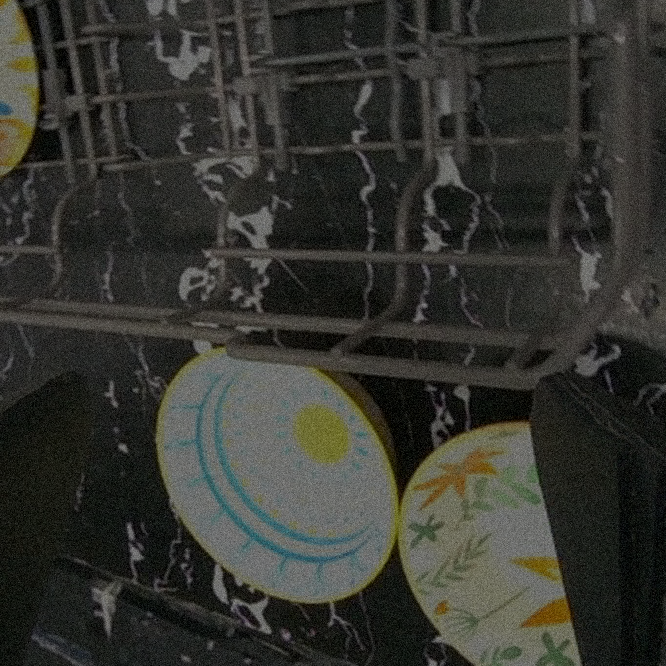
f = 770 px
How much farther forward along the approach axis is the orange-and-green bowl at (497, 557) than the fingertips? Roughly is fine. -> 4 cm
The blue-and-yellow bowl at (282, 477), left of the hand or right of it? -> left
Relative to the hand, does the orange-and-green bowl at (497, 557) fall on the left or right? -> right
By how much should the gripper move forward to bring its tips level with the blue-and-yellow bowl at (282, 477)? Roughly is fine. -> 9 cm
